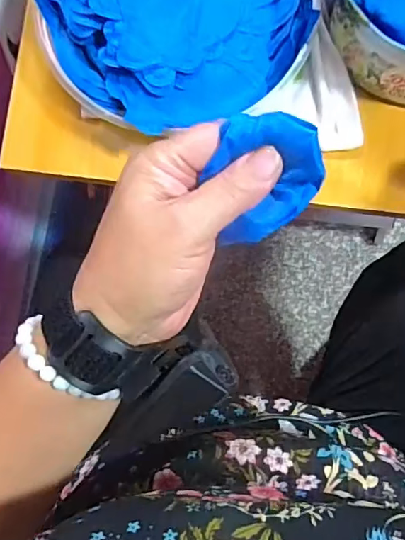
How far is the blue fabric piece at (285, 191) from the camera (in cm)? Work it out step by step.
Edge pixels: (260, 114), (260, 241)
Real size ~ 6.2 cm
Size in the image = 241 - 114 = 127 px
Focal length ~ 490 px
Depth = focal length * real size / size in the image = 490 * 6.2 / 127 = 23.9 cm
